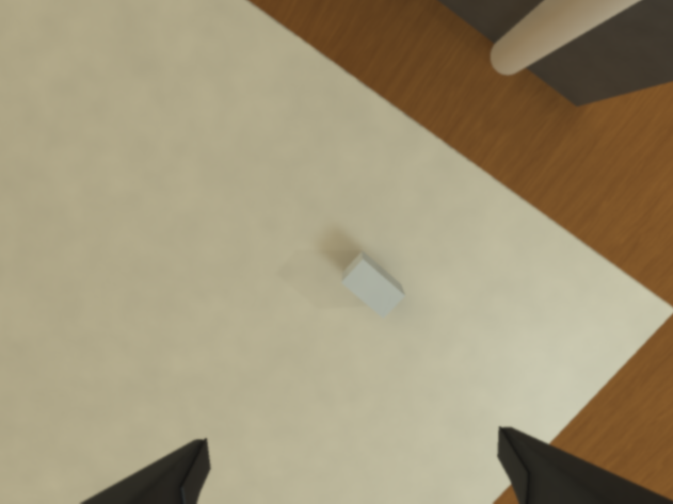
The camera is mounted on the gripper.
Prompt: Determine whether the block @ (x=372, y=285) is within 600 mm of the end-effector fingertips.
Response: Yes.

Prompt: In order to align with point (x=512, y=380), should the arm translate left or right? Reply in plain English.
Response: In the photo, point (x=512, y=380) is found to the right of the gripper.

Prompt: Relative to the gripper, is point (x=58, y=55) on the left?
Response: Yes.

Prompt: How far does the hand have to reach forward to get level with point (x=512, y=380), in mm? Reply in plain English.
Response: Depth-wise, along the approach, point (x=512, y=380) lies in front of the fingers by 291 mm.

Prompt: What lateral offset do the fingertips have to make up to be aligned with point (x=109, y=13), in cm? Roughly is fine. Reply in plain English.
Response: Measured sideways from the fingers, the position of point (x=109, y=13) is 22 cm to the left.

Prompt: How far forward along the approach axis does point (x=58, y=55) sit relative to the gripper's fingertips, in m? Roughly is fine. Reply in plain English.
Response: Ignoring sideways offset, point (x=58, y=55) is ahead of the fingertips along the tool axis by 0.30 m.

